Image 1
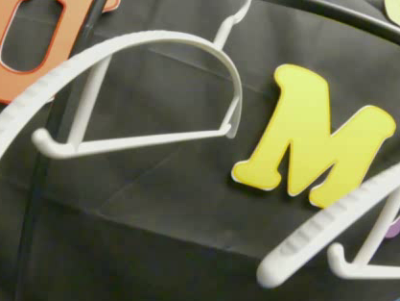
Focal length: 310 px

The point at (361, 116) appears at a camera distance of 60.5 cm.
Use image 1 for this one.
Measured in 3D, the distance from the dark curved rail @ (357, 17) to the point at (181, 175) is 47.1 cm.
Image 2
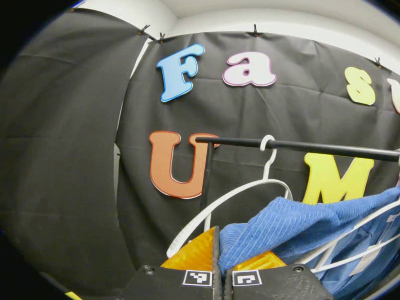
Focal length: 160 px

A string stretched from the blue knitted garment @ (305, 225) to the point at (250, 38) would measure 88.8 cm.
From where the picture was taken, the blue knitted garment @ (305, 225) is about 8.7 cm away.
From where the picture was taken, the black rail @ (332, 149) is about 17.2 cm away.
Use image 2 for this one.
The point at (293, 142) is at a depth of 22.5 cm.
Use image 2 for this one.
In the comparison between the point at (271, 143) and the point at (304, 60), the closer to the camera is the point at (271, 143).
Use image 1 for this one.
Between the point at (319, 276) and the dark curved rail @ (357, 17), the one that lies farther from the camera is the point at (319, 276).
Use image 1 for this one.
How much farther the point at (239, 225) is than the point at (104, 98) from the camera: 9.5 cm.
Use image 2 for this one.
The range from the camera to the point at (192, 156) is 64.2 cm.
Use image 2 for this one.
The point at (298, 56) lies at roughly 51.5 cm from the camera.
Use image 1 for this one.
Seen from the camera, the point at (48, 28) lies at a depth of 49.0 cm.
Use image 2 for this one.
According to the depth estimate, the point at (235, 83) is 59.4 cm from the camera.
